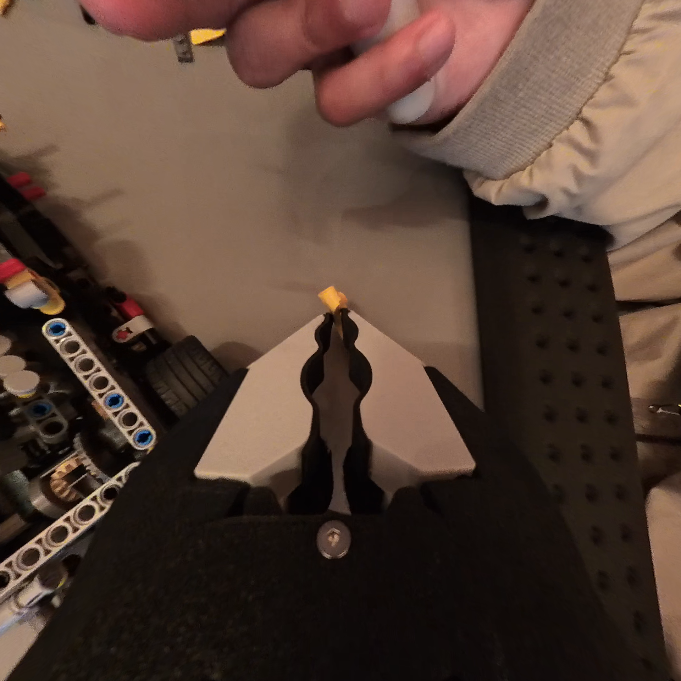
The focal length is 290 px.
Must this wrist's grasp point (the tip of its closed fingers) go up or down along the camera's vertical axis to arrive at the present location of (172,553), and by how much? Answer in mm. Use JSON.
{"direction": "down", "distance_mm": 50}

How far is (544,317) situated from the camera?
0.18m

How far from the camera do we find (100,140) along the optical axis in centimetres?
16.3

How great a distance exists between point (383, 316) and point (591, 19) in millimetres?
149

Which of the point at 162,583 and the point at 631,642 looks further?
the point at 631,642

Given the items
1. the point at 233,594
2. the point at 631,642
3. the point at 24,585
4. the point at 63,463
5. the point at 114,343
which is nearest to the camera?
the point at 233,594

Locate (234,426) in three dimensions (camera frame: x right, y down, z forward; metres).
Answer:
(-0.028, 0.023, 0.075)

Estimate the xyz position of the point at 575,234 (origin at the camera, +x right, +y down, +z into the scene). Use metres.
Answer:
(0.167, -0.075, 0.203)

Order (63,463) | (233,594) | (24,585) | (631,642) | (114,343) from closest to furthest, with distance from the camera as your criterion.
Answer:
(233,594)
(24,585)
(63,463)
(114,343)
(631,642)

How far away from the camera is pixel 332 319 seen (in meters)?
0.14

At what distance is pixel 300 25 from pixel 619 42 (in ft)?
0.46

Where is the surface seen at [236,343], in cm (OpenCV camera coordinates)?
(-5.7, 0.1, 15.7)

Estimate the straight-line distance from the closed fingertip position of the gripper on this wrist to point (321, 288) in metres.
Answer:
0.03

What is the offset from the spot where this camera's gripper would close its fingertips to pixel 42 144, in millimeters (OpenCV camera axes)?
(-161, -91, 2)

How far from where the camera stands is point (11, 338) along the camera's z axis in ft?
0.34

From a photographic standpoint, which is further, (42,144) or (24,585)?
(42,144)

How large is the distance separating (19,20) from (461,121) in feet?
0.85

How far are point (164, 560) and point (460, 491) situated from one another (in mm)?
57

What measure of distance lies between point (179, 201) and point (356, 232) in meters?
0.11

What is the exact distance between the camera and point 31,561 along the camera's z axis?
8.6 cm

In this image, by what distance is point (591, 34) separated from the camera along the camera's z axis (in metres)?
0.12

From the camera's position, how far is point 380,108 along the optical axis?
107mm

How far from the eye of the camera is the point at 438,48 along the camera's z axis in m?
0.09

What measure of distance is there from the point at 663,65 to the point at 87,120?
0.29 metres

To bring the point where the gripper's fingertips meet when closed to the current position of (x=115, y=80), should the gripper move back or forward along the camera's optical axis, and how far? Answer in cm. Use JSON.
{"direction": "forward", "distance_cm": 2.0}

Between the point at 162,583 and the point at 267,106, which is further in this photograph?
the point at 267,106

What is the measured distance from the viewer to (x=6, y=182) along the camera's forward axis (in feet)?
0.42
